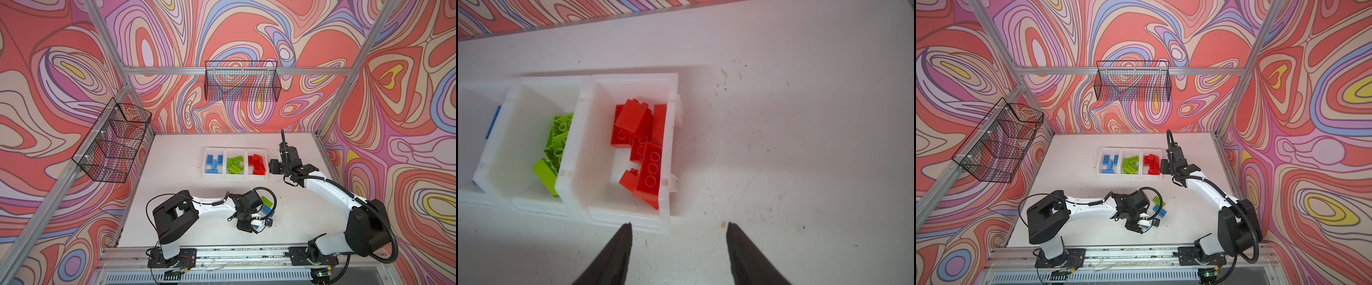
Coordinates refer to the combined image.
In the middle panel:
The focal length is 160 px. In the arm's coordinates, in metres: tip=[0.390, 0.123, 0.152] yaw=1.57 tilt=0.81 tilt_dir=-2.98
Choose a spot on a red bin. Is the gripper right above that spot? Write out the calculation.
Red bin: at (596, 153)
Going straight down, the gripper lands at: (692, 213)
Error right in the image ≈ -0.125 m
Error up in the image ≈ 0.074 m
Image right, in the arm's axes = (cos(yaw), sin(yaw)) = (cos(1.57), sin(1.57)) = (0.001, 1.000)
Image up, in the arm's axes = (-sin(yaw), cos(yaw)) = (-1.000, 0.001)
Move = error right · image right + error up · image up = -0.125 · (0.001, 1.000) + 0.074 · (-1.000, 0.001) = (-0.074, -0.125) m
Goal = tip + move = (0.390, 0.123) + (-0.074, -0.125) = (0.316, -0.002) m
Length of the move = √((-0.074)² + (-0.125)²) = 0.145 m
Lined up (within 0.02 m)? 0.145 ≥ 0.02, so no
